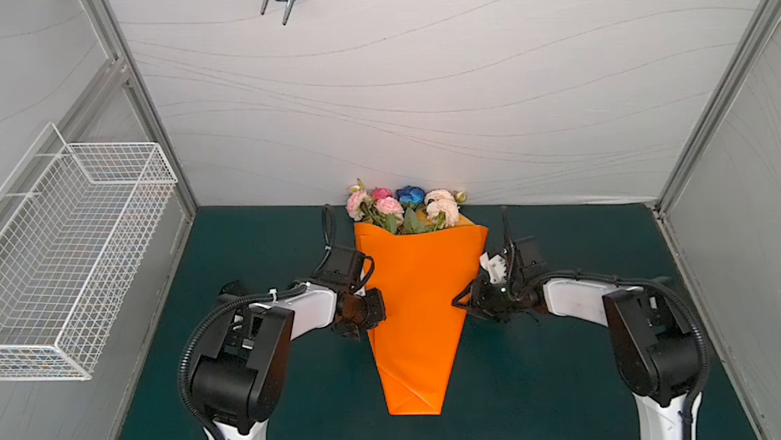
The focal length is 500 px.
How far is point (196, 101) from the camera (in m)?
1.035
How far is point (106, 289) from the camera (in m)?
0.639
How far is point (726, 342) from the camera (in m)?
1.058
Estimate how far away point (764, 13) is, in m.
0.894
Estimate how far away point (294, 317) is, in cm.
56.6
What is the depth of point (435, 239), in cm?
113.1
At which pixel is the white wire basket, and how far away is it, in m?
(39, 286), 0.696 m
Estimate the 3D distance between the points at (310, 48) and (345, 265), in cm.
42.4
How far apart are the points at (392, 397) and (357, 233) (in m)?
0.378
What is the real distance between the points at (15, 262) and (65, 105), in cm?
30.1
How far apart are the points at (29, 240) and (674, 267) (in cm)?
122.6
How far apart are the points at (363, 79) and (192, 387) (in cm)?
68.9
